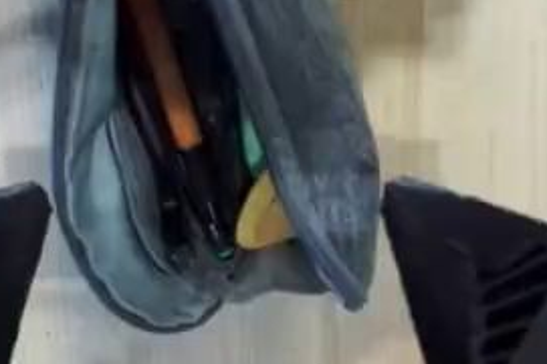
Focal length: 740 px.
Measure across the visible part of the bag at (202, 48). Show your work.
Real size ≈ 9.2 cm
Edges: (57, 73), (342, 25)
Apparent size = √((342 - 57)² + (73 - 25)²) = 289 px
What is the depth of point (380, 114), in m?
0.312
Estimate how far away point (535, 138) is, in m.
0.315
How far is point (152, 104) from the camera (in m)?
0.276
